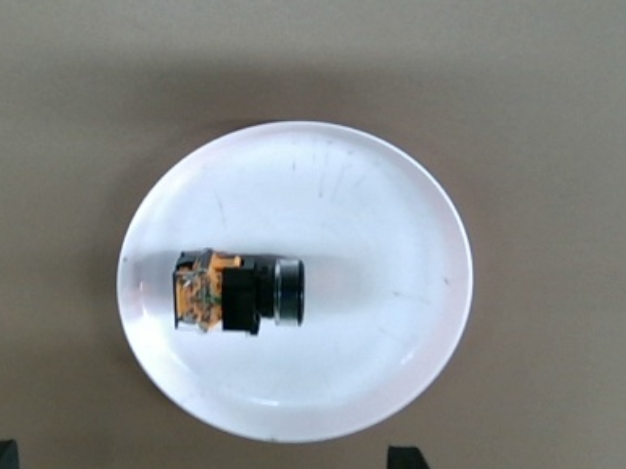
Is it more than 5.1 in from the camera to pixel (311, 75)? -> Yes
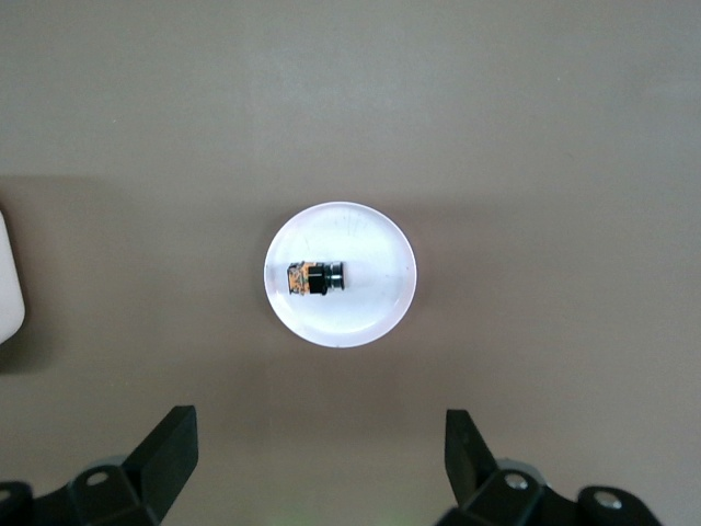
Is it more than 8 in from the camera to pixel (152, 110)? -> Yes
